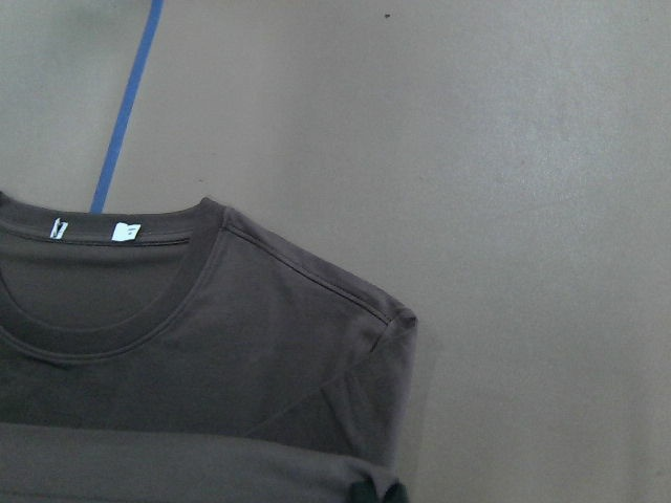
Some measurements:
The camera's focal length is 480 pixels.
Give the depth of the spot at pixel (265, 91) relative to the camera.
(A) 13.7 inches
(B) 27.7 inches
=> A
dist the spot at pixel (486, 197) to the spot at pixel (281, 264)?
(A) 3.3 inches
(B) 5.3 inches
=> B
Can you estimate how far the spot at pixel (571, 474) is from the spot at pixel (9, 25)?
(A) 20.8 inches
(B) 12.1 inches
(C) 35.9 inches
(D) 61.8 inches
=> A
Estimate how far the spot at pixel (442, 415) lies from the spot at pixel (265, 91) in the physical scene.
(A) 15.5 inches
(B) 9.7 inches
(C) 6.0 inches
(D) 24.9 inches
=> B
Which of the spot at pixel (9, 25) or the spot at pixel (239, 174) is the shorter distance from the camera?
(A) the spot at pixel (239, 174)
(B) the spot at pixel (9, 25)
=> A
